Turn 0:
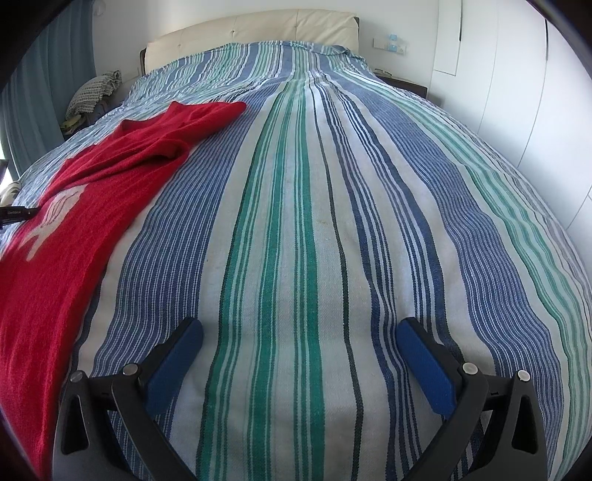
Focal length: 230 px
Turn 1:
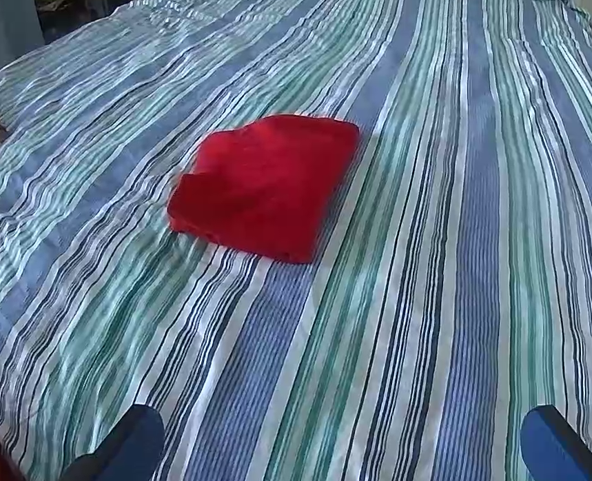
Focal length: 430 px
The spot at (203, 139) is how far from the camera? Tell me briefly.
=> Looks like 64.3 centimeters.
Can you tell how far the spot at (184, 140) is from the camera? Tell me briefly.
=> It's 64.7 centimeters away.
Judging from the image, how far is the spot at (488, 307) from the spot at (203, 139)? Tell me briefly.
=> That's roughly 47.7 centimeters.
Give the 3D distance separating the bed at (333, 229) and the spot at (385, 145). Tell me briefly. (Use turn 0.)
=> My estimate is 12.6 centimeters.
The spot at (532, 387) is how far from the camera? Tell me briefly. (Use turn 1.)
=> Roughly 34.5 centimeters.
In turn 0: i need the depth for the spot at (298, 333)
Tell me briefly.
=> Depth: 8.6 centimeters.
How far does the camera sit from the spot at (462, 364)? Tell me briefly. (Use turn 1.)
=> Its depth is about 36.6 centimeters.
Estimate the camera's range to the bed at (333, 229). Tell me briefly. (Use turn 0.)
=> 12.1 centimeters, roughly.
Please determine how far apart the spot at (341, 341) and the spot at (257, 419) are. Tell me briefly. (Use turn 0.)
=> I get 4.4 centimeters.
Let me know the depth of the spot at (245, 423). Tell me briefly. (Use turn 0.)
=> Its depth is about 6.3 centimeters.
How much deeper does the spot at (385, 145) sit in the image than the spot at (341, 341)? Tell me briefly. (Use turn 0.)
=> Close to 10.1 centimeters.
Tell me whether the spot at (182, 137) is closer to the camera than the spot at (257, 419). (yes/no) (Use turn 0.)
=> no
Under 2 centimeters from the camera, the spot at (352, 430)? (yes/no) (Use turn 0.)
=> no
